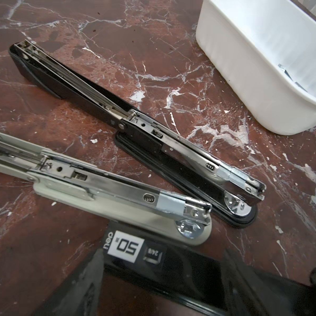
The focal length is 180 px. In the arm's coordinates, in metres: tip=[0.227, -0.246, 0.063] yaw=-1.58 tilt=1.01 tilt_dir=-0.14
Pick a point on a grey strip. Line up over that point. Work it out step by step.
Grey strip: at (171, 205)
Where the gripper would land: (155, 260)
Offset right in the picture ≈ 0.015 m
Offset up in the picture ≈ 0.035 m
Picture right, in the arm's axes = (cos(yaw), sin(yaw)) = (cos(-1.58), sin(-1.58)) = (-0.009, -1.000)
Picture up, in the arm's axes = (-sin(yaw), cos(yaw)) = (1.000, -0.009)
Move = offset right × picture right + offset up × picture up = 0.015 × (-0.009, -1.000) + 0.035 × (1.000, -0.009) = (0.035, -0.015) m
New position = tip + move = (0.227, -0.246) + (0.035, -0.015) = (0.262, -0.261) m
Length of the move = √(0.035² + (-0.015)²) = 0.038 m
Lined up before the move (within 0.02 m)? 0.038 ≥ 0.02, so no
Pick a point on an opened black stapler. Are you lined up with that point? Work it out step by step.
Opened black stapler: at (182, 153)
Where the gripper would land: (155, 260)
Offset right in the picture ≈ 0.026 m
Offset up in the picture ≈ 0.079 m
Picture right, in the arm's axes = (cos(yaw), sin(yaw)) = (cos(-1.58), sin(-1.58)) = (-0.009, -1.000)
Picture up, in the arm's axes = (-sin(yaw), cos(yaw)) = (1.000, -0.009)
Move = offset right × picture right + offset up × picture up = 0.026 × (-0.009, -1.000) + 0.079 × (1.000, -0.009) = (0.079, -0.027) m
New position = tip + move = (0.227, -0.246) + (0.079, -0.027) = (0.306, -0.273) m
Length of the move = √(0.079² + (-0.027)²) = 0.083 m
Lined up (within 0.02 m)? 0.083 ≥ 0.02, so no
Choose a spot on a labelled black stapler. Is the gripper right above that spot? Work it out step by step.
Labelled black stapler: at (125, 245)
Where the gripper would land: (155, 260)
Offset right in the picture ≈ -0.018 m
Offset up in the picture ≈ 0.008 m
Picture right, in the arm's axes = (cos(yaw), sin(yaw)) = (cos(-1.58), sin(-1.58)) = (-0.009, -1.000)
Picture up, in the arm's axes = (-sin(yaw), cos(yaw)) = (1.000, -0.009)
Move = offset right × picture right + offset up × picture up = -0.018 × (-0.009, -1.000) + 0.008 × (1.000, -0.009) = (0.008, 0.018) m
New position = tip + move = (0.227, -0.246) + (0.008, 0.018) = (0.235, -0.228) m
Length of the move = √(0.008² + 0.018²) = 0.01970 m
Lined up (within 0.02 m)? 0.01970 < 0.02, so yes
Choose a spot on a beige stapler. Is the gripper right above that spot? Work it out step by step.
Beige stapler: at (101, 191)
Where the gripper would land: (155, 260)
Offset right in the picture ≈ -0.038 m
Offset up in the picture ≈ 0.043 m
Picture right, in the arm's axes = (cos(yaw), sin(yaw)) = (cos(-1.58), sin(-1.58)) = (-0.009, -1.000)
Picture up, in the arm's axes = (-sin(yaw), cos(yaw)) = (1.000, -0.009)
Move = offset right × picture right + offset up × picture up = -0.038 × (-0.009, -1.000) + 0.043 × (1.000, -0.009) = (0.043, 0.038) m
New position = tip + move = (0.227, -0.246) + (0.043, 0.038) = (0.270, -0.208) m
Length of the move = √(0.043² + 0.038²) = 0.057 m
Lined up (within 0.02 m)? 0.057 ≥ 0.02, so no
